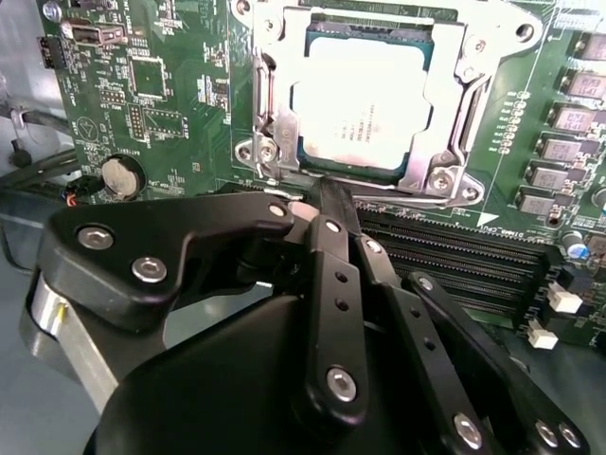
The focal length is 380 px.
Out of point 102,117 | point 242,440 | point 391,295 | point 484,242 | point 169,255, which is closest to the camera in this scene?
point 242,440

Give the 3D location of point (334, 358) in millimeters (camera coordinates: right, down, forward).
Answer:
(6, 25, 69)

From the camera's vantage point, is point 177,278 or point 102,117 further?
point 102,117

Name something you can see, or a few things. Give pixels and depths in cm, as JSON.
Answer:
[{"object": "cpu", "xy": [365, 99], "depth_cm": 13.2}]

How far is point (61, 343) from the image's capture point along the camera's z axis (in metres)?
0.074

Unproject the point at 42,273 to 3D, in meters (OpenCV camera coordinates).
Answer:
(-0.051, 0.010, 0.073)

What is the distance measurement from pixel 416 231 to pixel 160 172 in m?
0.124

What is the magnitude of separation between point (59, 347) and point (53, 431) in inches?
3.13

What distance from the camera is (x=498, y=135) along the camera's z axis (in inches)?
5.20

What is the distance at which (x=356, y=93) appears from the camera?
0.132 m

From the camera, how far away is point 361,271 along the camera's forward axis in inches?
4.49

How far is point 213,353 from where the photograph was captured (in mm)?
68

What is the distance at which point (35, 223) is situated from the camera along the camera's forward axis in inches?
8.69

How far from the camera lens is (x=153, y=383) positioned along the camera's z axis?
58 mm

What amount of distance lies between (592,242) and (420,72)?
3.63 inches

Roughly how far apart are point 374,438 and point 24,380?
0.140 m

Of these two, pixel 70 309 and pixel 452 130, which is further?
pixel 452 130

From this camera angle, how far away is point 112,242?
75 millimetres
